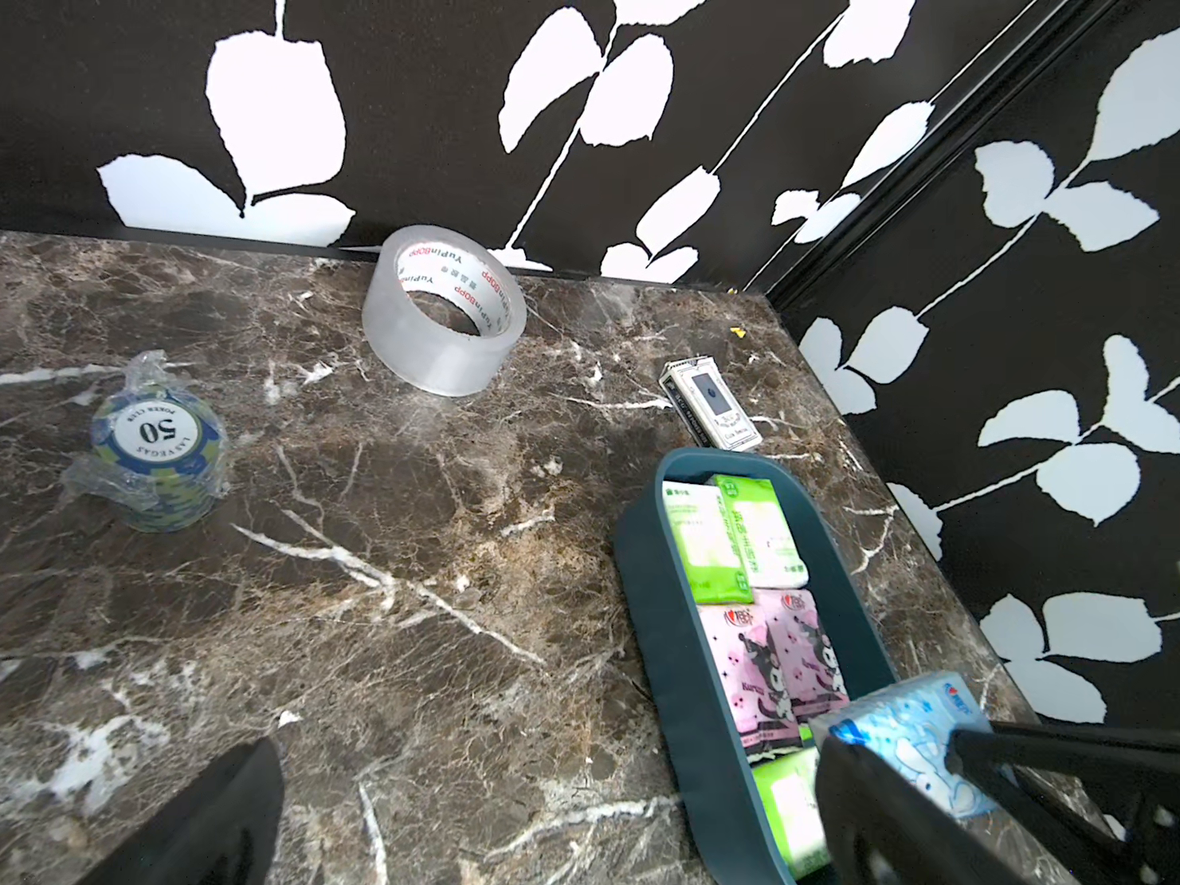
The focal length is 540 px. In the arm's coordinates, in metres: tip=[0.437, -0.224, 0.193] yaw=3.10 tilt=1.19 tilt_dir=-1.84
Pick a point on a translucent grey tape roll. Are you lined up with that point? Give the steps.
Translucent grey tape roll: pixel (431, 261)
Where the gripper would land if lowered straight down: (346, 847)
Gap right in the picture: about -0.025 m (measured parallel to the ground, though from here the point appears right of the landing spot)
Gap up in the picture: about 0.310 m
Picture right, in the arm's axes = (cos(yaw), sin(yaw)) = (cos(3.10), sin(3.10)) = (-0.999, 0.042)
Picture up, in the arm's axes = (-sin(yaw), cos(yaw)) = (-0.042, -0.999)
Move = gap right * picture right + gap up * picture up = -0.025 * (-0.999, 0.042) + 0.310 * (-0.042, -0.999) = (0.012, -0.311) m
Goal = tip + move = (0.437, -0.224) + (0.012, -0.311) = (0.449, -0.535) m
Distance to move = sqrt(0.012^2 + (-0.311)^2) = 0.311 m
Lined up (within 0.02 m)? 0.311 >= 0.02, so no
